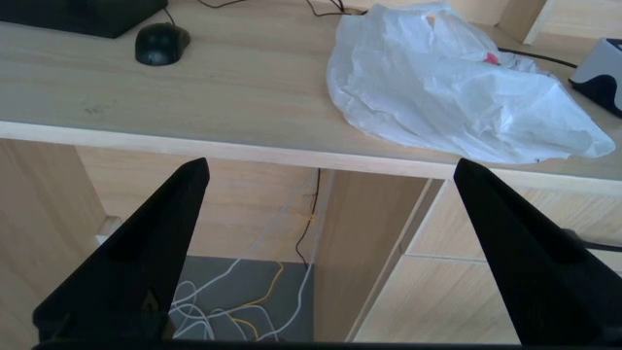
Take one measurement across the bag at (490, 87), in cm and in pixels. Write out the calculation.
True size ~ 26.1 cm
Opposite edges: (331, 54), (579, 106)
Size in the image = sqrt((579 - 331)**2 + (106 - 54)**2) = 253 px
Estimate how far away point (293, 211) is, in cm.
103.2
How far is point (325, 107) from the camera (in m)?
0.352
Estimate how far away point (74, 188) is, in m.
0.860
